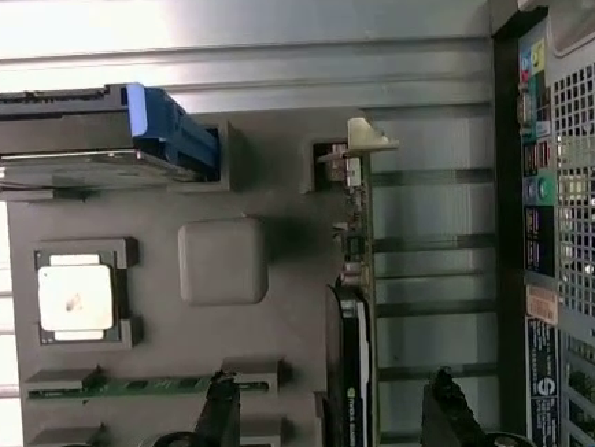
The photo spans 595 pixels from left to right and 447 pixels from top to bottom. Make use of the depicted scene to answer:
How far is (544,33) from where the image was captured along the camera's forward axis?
27.1cm

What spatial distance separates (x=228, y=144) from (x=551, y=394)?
0.763ft

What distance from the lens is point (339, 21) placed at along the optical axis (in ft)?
1.05

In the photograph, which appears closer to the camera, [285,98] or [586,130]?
[586,130]

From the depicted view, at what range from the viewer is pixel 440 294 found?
32.7 cm

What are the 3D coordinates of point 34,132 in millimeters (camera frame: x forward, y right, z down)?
(172, -83, -29)

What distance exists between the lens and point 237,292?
0.18 m

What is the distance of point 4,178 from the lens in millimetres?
233

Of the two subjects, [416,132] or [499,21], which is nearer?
[499,21]

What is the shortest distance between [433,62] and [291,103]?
88mm

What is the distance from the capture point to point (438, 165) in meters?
0.32

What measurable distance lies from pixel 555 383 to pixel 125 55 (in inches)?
12.59

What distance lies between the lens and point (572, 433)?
29.4 cm

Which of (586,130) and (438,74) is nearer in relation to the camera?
(586,130)

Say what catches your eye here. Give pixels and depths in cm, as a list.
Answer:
- gpu (348, 362): 24.7 cm

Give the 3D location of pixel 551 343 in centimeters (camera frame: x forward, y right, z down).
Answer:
(30.6, 14.7, 6.9)

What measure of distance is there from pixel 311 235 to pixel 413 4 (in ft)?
0.49

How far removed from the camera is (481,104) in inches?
12.65
